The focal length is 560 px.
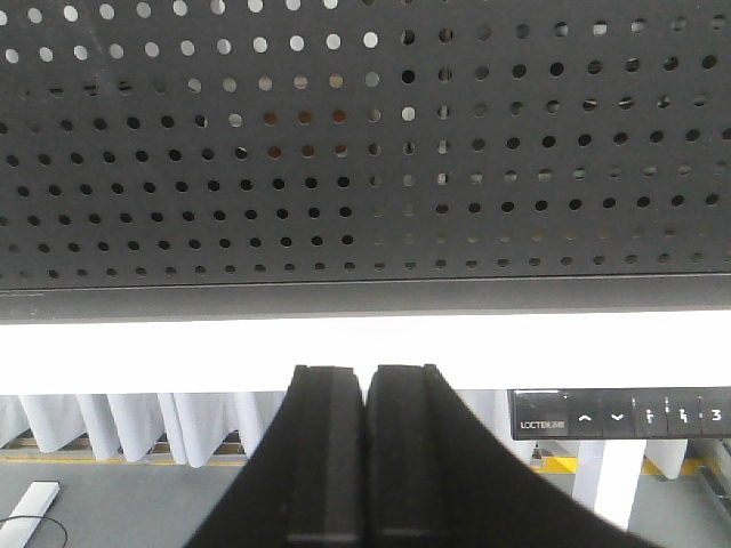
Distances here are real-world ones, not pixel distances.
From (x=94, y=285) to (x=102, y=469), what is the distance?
1.199 m

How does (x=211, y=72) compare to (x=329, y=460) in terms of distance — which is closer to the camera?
(x=329, y=460)

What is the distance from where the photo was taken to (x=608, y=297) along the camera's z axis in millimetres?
297

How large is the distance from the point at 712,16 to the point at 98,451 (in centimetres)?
140.3

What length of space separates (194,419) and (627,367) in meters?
1.101

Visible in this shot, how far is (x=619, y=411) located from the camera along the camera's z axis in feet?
0.954

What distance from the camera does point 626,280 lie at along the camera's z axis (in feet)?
0.953

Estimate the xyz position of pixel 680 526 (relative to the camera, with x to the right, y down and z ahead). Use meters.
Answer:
(0.617, 0.530, 1.117)

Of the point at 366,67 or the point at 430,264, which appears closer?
the point at 366,67

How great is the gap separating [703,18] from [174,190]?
0.800 feet

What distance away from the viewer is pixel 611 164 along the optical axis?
0.261 metres

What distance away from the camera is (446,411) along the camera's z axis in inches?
3.67

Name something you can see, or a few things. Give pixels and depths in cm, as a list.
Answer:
- control panel (617,419): 29.1 cm

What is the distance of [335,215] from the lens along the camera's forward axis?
0.920ft

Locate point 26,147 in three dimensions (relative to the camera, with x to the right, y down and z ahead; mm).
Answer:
(-160, -52, 271)

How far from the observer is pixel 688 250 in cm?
28.1

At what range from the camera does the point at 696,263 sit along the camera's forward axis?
11.19 inches
